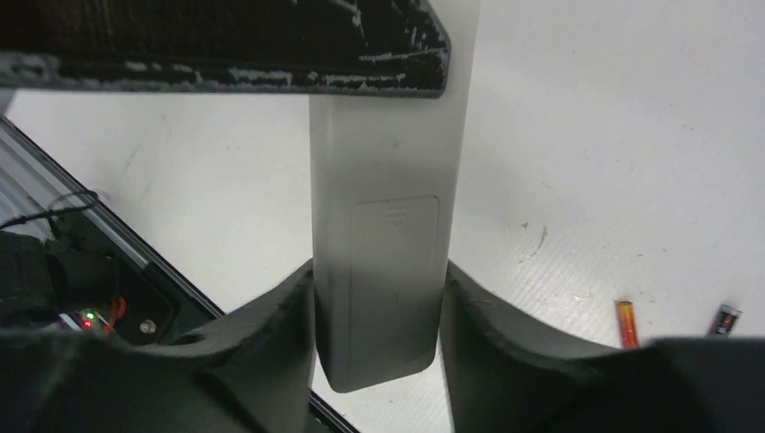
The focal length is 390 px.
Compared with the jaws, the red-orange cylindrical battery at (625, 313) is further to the right in the image.
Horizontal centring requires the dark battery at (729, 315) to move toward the left.
